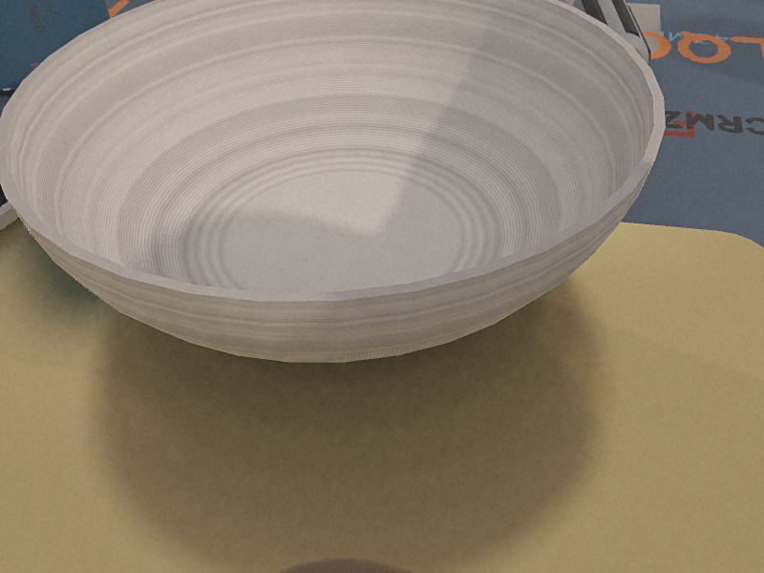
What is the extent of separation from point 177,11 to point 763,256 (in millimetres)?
218

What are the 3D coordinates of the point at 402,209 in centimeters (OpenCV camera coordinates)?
(0.7, -2.7, 31.5)

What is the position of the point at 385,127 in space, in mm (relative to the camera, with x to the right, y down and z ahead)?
(1, -60, 344)

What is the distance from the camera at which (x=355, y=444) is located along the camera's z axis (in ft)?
0.789

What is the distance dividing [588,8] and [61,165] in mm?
234

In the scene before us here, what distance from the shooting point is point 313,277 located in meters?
0.288

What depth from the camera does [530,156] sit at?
312mm

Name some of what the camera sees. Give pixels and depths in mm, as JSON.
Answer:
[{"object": "bowl", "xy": [329, 165], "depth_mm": 336}]

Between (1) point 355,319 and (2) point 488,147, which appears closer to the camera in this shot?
(1) point 355,319

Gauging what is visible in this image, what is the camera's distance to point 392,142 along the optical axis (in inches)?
13.43

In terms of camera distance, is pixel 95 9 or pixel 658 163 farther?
pixel 95 9

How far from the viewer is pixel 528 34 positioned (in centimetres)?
32.1

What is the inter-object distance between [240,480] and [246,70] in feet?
0.563

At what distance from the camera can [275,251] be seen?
29.9 cm

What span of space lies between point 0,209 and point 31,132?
5.5 centimetres

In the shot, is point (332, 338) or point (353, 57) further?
point (353, 57)

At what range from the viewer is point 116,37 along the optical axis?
31.2 cm

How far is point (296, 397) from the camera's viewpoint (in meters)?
0.254
